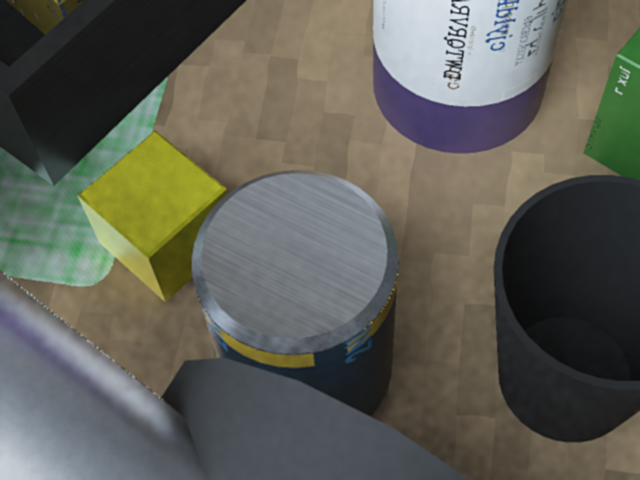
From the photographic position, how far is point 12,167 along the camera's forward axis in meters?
0.521

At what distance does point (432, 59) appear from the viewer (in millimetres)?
456

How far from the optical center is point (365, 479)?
8.51 inches

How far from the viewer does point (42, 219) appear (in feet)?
1.659

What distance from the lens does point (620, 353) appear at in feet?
1.500

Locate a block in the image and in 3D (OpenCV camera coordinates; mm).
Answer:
(152, 212), at (-73, -12, 451)

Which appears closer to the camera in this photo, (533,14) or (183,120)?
(533,14)

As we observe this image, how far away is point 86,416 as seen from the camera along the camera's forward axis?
0.689 feet

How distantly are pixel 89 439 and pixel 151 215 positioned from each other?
0.816 feet

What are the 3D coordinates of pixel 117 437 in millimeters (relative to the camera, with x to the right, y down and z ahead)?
(-41, 40, 212)

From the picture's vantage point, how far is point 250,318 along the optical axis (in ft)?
1.167

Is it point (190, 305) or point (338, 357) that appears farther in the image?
point (190, 305)

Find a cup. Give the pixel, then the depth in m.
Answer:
(571,308), 0.460 m

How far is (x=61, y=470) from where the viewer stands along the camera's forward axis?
20.1 cm

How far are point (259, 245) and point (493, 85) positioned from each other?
157 millimetres

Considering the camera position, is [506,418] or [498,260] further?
[506,418]

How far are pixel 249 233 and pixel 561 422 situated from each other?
0.485 ft

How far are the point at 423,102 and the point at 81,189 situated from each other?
0.173 metres

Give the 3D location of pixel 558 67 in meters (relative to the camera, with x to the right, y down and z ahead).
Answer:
(0.124, -0.089, 0.538)
